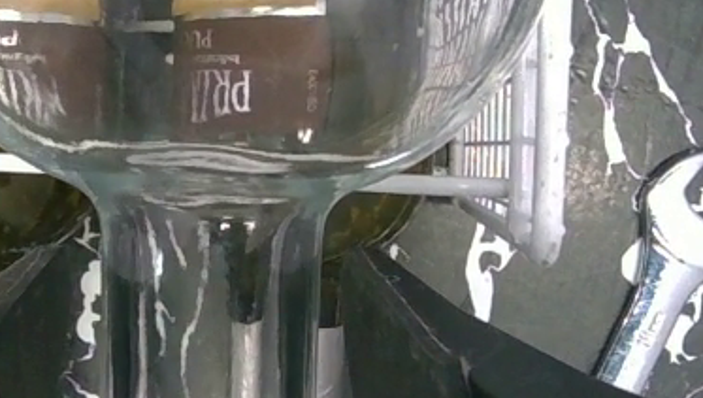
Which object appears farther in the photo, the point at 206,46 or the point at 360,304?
the point at 360,304

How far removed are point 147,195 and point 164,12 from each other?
0.084ft

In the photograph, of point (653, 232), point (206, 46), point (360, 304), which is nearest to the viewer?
point (206, 46)

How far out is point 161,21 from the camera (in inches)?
3.77

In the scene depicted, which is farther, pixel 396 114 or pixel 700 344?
pixel 700 344

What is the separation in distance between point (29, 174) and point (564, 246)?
166 mm

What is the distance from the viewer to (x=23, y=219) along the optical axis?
0.718 feet

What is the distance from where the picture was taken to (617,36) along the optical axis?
0.879 feet

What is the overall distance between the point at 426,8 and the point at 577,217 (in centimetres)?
18.0

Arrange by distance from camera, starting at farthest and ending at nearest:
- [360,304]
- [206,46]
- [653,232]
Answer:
[653,232]
[360,304]
[206,46]

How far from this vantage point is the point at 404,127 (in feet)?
0.361

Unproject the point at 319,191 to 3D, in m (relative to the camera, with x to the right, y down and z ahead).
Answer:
(-0.005, -0.001, 0.113)

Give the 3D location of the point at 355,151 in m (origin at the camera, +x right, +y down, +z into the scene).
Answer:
(0.000, -0.006, 0.108)

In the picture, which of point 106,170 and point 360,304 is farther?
point 360,304

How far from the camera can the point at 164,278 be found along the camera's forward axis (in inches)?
4.44

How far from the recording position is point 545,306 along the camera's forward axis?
0.897 ft

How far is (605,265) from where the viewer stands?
272 millimetres

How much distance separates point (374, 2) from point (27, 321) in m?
0.065

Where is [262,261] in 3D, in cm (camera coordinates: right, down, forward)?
(-1.3, 0.9, 11.5)

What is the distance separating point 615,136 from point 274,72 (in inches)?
7.57

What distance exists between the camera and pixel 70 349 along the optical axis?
0.275 metres

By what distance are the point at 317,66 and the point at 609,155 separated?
18.8cm

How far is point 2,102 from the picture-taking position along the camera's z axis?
0.329 feet
